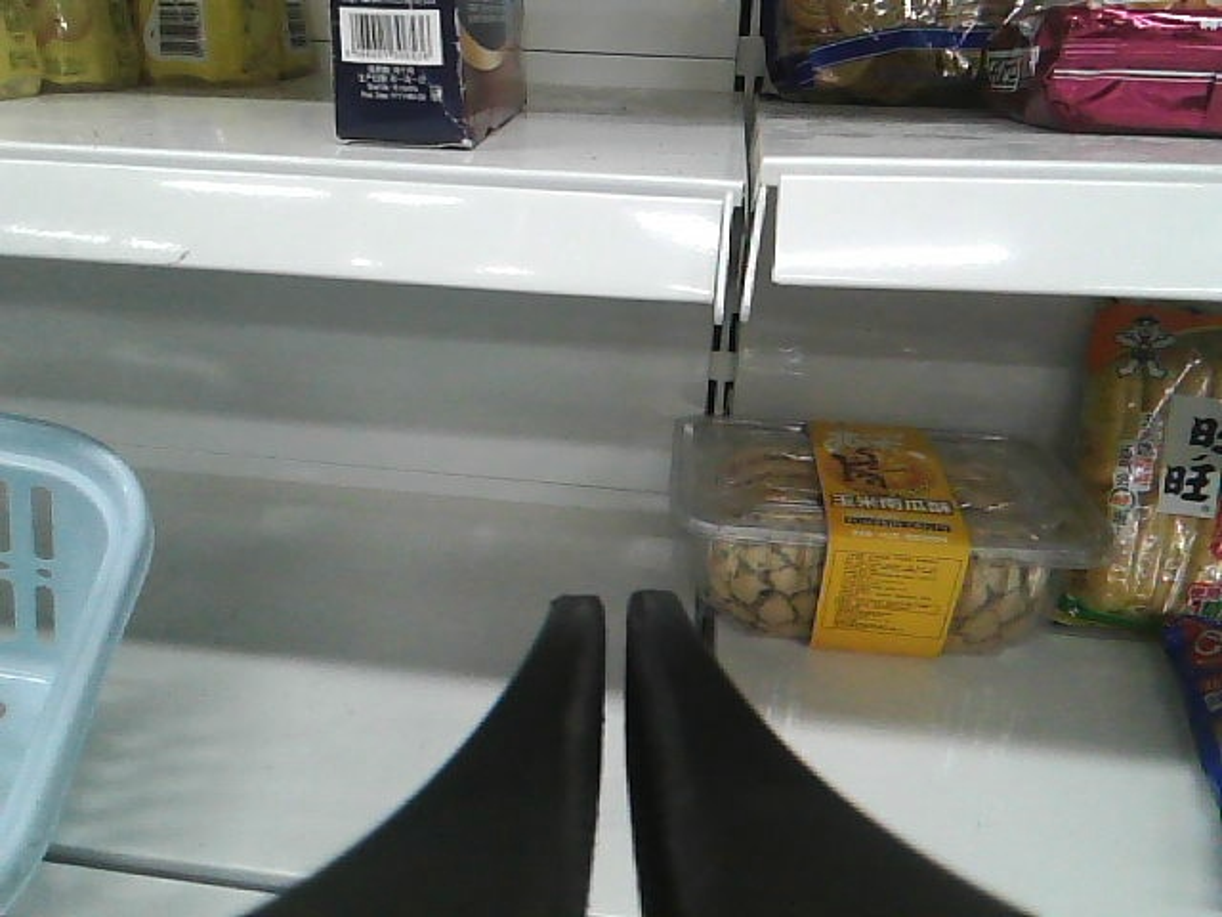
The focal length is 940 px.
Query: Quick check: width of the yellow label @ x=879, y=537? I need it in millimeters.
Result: I'd estimate 71 millimeters.
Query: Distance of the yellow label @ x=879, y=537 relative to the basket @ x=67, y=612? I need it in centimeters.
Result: approx 37.5 centimeters
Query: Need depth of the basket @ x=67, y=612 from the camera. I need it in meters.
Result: About 0.378 meters from the camera.
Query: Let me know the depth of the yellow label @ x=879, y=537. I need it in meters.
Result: Maybe 0.496 meters.
